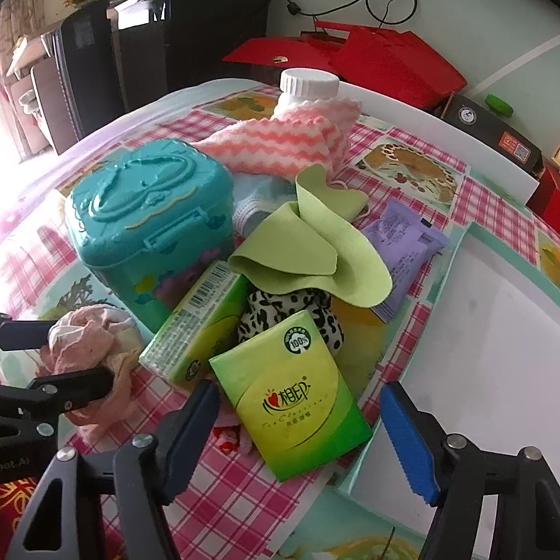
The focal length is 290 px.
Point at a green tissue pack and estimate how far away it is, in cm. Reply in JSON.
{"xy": [292, 394], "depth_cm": 10.9}
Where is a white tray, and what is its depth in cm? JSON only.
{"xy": [523, 352], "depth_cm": 17.2}
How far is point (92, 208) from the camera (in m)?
0.097
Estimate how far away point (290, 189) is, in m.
0.203
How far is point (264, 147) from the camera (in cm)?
18.8
